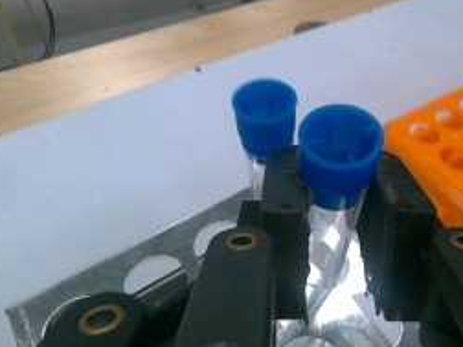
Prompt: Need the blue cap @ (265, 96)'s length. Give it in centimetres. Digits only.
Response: 1.9

